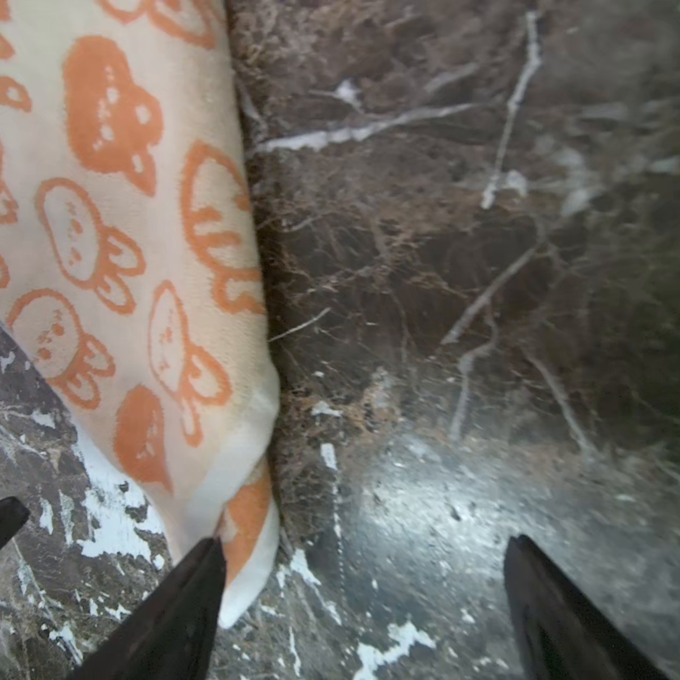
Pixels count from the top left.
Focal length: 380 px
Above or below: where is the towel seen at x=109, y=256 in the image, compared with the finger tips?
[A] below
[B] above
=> B
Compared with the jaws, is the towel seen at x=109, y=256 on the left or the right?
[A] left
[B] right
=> A
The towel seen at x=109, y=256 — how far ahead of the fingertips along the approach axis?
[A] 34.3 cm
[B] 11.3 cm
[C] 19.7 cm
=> B
